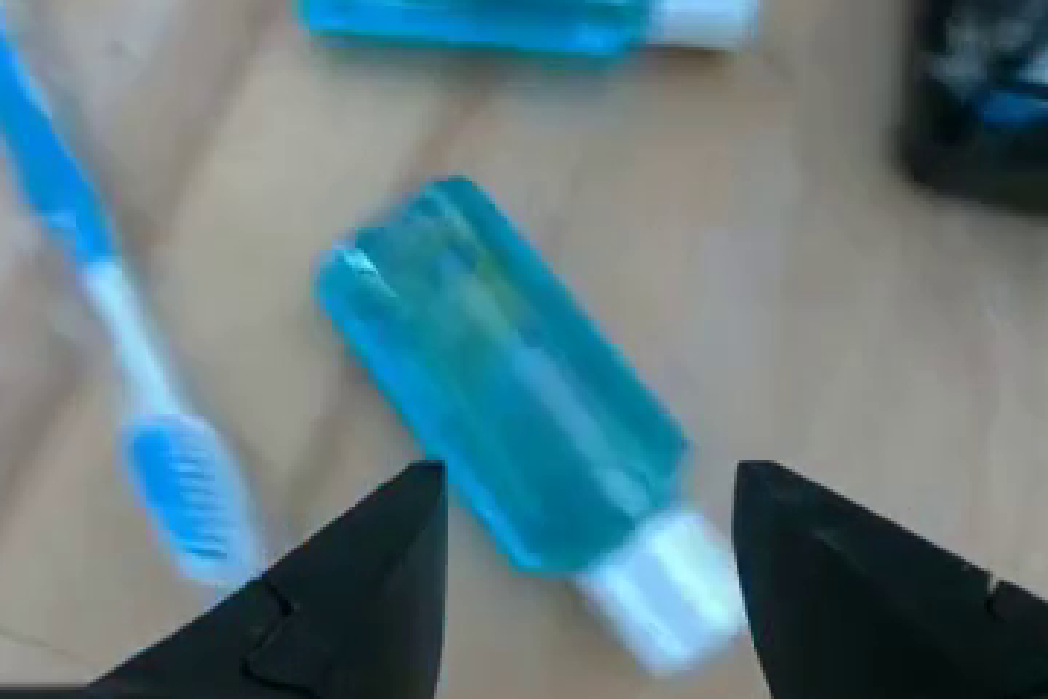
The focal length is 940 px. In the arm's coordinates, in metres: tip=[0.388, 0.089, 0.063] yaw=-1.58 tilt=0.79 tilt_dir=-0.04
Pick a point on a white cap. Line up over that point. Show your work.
White cap: pixel (659, 583)
Spot straight below the gripper: (553, 568)
Error right in the picture ~ 0.017 m
Error up in the picture ~ -0.003 m
Picture right, in the arm's axes = (cos(yaw), sin(yaw)) = (cos(-1.58), sin(-1.58)) = (-0.009, -1.000)
Picture up, in the arm's axes = (-sin(yaw), cos(yaw)) = (1.000, -0.009)
Move = error right * picture right + error up * picture up = 0.017 * (-0.009, -1.000) + (-0.003) * (1.000, -0.009) = (-0.003, -0.017) m
Target = tip + move = (0.388, 0.089) + (-0.003, -0.017) = (0.385, 0.072) m
Distance to move = sqrt((-0.003)**2 + (-0.017)**2) = 0.017 m
Lined up before moving (within 0.02 m)? 0.017 < 0.02, so yes
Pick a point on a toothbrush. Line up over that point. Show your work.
Toothbrush: pixel (181, 464)
Spot straight below the gripper: (553, 568)
Error right in the picture ~ -0.061 m
Error up in the picture ~ 0.016 m
Picture right, in the arm's axes = (cos(yaw), sin(yaw)) = (cos(-1.58), sin(-1.58)) = (-0.009, -1.000)
Picture up, in the arm's axes = (-sin(yaw), cos(yaw)) = (1.000, -0.009)
Move = error right * picture right + error up * picture up = -0.061 * (-0.009, -1.000) + 0.016 * (1.000, -0.009) = (0.017, 0.061) m
Target = tip + move = (0.388, 0.089) + (0.017, 0.061) = (0.405, 0.150) m
Distance to move = sqrt(0.017**2 + 0.061**2) = 0.063 m
Lined up before moving (within 0.02 m)? 0.063 >= 0.02, so no
